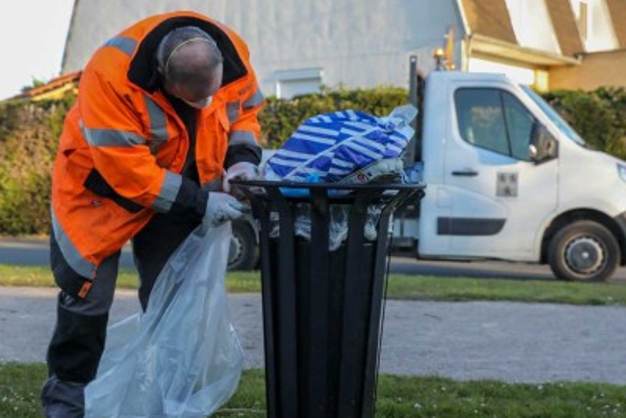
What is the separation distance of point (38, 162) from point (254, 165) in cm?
1675

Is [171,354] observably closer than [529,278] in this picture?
Yes

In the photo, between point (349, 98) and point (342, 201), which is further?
point (349, 98)

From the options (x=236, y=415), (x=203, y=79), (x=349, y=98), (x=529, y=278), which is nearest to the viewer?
(x=203, y=79)

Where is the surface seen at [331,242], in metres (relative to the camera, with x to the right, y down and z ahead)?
(0.07, 0.12, 3.63)

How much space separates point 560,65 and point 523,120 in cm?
1875

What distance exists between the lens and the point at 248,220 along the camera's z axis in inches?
434

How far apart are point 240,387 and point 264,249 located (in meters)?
1.47

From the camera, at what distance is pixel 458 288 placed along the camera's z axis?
31.6 ft

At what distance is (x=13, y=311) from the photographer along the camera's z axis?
7.90m

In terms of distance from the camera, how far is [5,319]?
24.4 feet

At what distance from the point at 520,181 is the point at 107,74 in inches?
312

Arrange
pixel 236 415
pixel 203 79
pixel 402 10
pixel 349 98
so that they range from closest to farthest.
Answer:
1. pixel 203 79
2. pixel 236 415
3. pixel 349 98
4. pixel 402 10

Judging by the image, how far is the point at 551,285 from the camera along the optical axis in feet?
33.1

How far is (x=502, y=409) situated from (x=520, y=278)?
7.28m

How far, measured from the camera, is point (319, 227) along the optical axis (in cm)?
360

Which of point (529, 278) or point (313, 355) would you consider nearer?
point (313, 355)

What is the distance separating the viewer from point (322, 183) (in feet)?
11.5

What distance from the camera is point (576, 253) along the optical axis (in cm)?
1114

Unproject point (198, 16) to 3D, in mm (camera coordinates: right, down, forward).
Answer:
(-420, -704, 3800)

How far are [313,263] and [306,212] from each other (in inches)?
7.0

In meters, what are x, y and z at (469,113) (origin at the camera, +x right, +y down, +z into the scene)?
(1.65, -1.00, 11.03)

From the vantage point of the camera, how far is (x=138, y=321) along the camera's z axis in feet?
14.0
